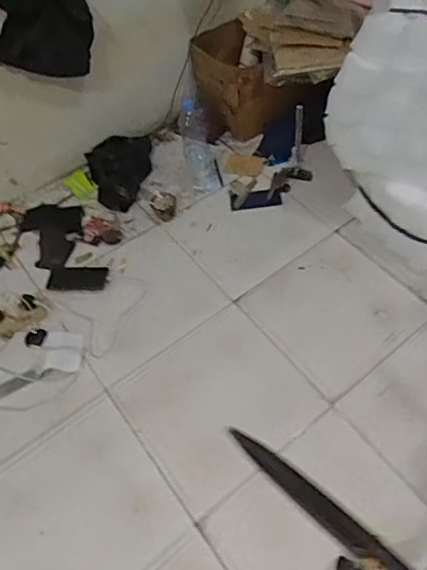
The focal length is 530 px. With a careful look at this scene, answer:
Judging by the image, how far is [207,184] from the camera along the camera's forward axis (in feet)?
5.68

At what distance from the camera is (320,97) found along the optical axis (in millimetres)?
1537

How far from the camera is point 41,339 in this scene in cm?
146.2

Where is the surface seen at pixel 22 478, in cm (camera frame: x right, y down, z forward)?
(-41.1, 41.9, 126.4)

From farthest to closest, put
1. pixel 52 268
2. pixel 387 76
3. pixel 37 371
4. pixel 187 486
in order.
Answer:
1. pixel 52 268
2. pixel 37 371
3. pixel 187 486
4. pixel 387 76

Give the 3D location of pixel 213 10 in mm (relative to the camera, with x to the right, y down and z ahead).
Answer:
(-1, -908, 1689)

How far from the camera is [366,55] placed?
1.10 metres

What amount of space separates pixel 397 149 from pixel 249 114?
2.227 feet

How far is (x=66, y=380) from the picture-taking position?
4.519ft

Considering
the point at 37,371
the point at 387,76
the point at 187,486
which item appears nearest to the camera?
the point at 387,76

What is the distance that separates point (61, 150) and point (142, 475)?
1039mm

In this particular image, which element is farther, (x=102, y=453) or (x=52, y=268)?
(x=52, y=268)

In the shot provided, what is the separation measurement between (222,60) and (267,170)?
404mm

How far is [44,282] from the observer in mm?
1581

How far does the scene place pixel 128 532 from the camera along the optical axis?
118.6cm

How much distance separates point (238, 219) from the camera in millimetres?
1670

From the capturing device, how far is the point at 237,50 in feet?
5.74

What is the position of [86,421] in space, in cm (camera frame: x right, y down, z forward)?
(-29.2, 31.5, 132.2)

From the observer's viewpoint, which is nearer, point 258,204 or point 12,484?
point 12,484

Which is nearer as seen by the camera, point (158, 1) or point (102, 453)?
point (102, 453)

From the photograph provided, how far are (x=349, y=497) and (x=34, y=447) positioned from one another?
2.354 feet

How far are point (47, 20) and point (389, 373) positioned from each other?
1301mm

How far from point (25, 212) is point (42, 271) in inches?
10.61
